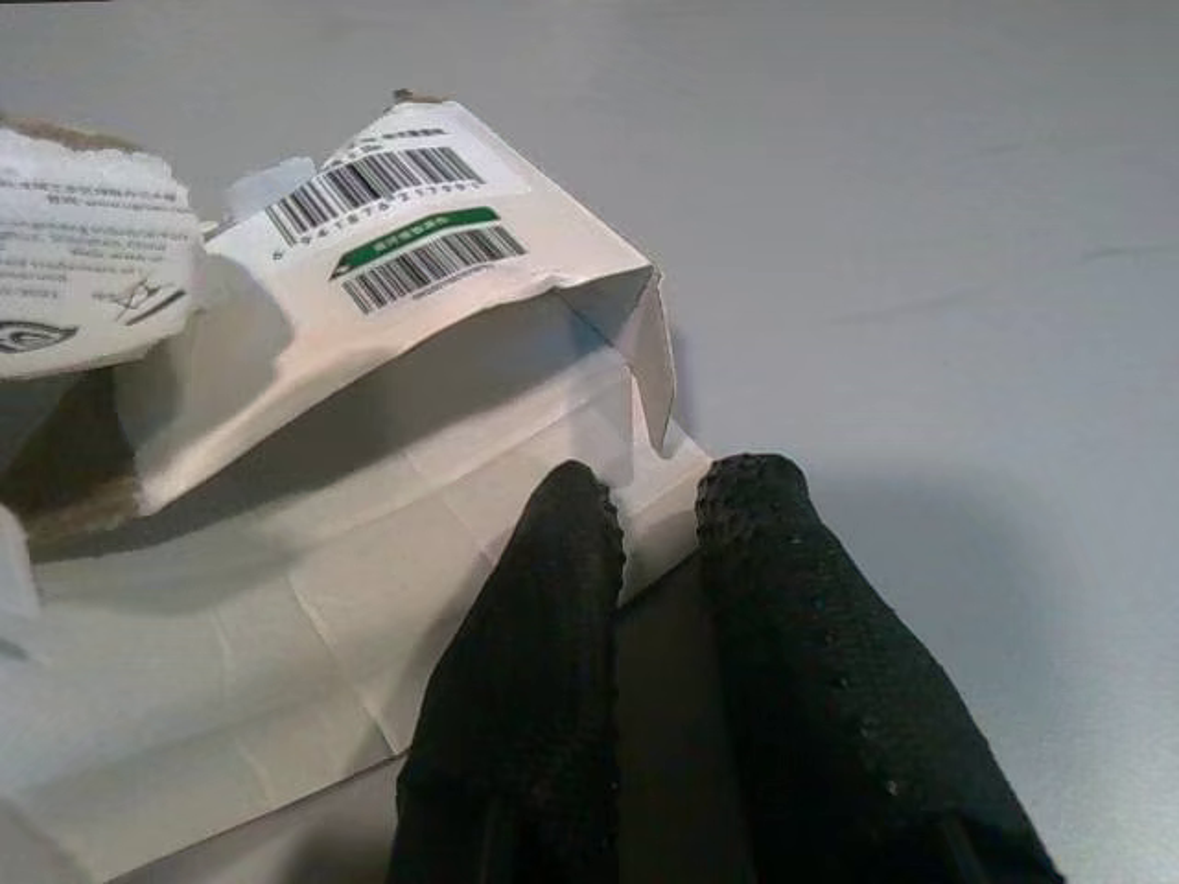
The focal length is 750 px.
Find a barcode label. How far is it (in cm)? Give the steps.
Location: (428, 266)
Edge pixels: (351, 295), (511, 234)
Span in the image = √((511 − 351)² + (295 − 234)²) = 171 px
Real span ≈ 2.6 cm
Distance = focal length × real span ÷ span in the image = 750 × 2.6 ÷ 171 = 11.4 cm
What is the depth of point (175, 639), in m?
0.09
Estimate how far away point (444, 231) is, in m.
0.11
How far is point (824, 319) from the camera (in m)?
0.14
